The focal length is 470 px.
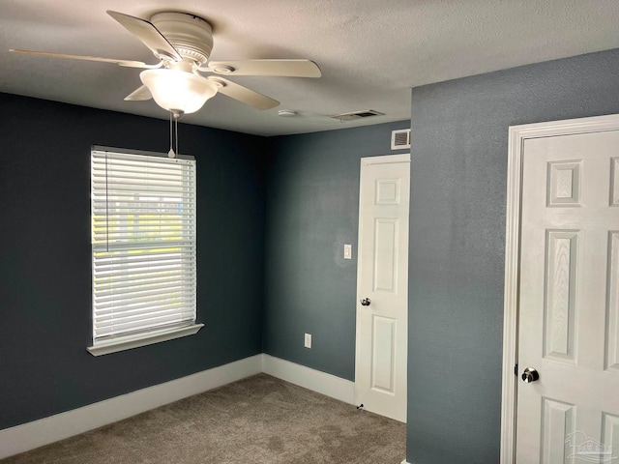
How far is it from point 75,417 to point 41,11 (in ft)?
9.20

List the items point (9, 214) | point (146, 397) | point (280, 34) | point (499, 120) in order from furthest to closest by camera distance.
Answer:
point (146, 397) → point (9, 214) → point (499, 120) → point (280, 34)

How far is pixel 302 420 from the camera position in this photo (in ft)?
12.1

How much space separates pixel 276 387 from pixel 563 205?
3.05 m

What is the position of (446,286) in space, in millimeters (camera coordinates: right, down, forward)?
(760, 304, 2633)

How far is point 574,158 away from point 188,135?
2.95 meters

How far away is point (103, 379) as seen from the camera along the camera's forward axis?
11.7ft

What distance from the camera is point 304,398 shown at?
13.5ft

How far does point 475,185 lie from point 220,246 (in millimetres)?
2521

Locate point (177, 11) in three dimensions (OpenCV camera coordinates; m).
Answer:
(-0.48, -0.80, 1.71)

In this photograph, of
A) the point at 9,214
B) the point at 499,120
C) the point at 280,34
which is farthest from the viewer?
the point at 9,214

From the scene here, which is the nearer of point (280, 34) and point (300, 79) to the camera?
point (280, 34)

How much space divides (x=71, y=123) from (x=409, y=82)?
2.34m

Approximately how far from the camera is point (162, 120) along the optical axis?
3.87 metres

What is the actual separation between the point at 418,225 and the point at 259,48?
4.33 ft

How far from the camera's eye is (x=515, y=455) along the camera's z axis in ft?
7.78

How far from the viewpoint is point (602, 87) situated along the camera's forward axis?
6.88ft

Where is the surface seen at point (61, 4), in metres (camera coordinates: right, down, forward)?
(-0.87, -0.80, 1.66)

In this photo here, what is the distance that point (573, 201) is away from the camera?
86.3 inches

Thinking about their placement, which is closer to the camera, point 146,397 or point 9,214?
point 9,214

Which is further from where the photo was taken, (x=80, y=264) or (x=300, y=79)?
(x=80, y=264)

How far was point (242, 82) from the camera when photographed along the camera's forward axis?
2.65 m

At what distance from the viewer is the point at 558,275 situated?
224cm
